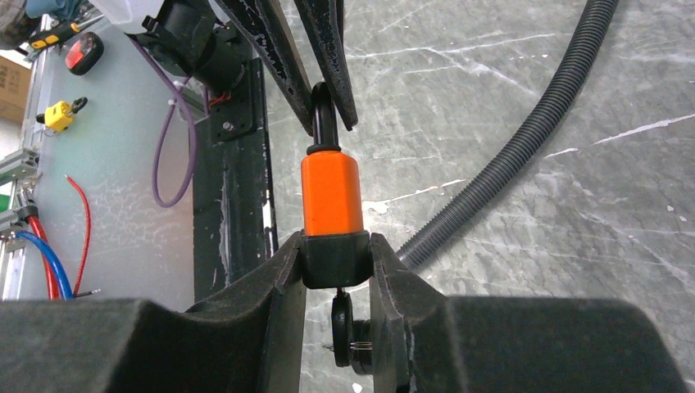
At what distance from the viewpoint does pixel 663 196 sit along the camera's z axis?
0.922ft

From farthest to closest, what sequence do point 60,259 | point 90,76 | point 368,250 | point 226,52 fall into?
point 90,76, point 60,259, point 226,52, point 368,250

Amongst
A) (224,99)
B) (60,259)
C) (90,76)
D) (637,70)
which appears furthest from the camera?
(90,76)

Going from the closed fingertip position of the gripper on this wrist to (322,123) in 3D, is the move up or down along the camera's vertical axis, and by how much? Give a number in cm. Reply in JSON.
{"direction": "up", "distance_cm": 4.3}

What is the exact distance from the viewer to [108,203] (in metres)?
0.551

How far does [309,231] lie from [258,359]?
0.171 ft

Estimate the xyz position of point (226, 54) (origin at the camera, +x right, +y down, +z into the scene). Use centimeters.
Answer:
(-16.6, -18.3, 46.0)

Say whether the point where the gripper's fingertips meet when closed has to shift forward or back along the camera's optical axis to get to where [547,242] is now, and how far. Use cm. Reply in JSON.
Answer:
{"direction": "forward", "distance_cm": 15.5}

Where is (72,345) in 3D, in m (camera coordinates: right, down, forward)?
(-0.025, 0.013, 0.031)

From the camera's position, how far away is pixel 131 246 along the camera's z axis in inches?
19.80

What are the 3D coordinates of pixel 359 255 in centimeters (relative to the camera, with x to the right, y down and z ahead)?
(0.2, 1.9, 11.1)

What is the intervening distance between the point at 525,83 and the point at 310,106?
0.993ft

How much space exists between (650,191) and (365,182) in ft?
0.818

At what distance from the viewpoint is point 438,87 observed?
38.3 centimetres

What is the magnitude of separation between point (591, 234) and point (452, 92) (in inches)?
7.38

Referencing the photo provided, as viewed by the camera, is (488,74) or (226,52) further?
(226,52)

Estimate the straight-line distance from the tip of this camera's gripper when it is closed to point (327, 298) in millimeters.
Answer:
240

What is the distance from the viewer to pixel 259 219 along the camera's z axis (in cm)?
43.1

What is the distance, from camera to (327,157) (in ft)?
0.377

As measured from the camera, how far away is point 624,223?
0.286 meters

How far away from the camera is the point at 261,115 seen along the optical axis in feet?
1.547

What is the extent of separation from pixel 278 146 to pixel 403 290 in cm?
38.9

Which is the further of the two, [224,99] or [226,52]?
[224,99]

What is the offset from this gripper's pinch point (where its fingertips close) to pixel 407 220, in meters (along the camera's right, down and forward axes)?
(0.060, 0.007, 0.209)

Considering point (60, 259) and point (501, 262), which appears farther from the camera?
point (60, 259)

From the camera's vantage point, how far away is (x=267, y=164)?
1.473 feet

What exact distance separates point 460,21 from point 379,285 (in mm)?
389
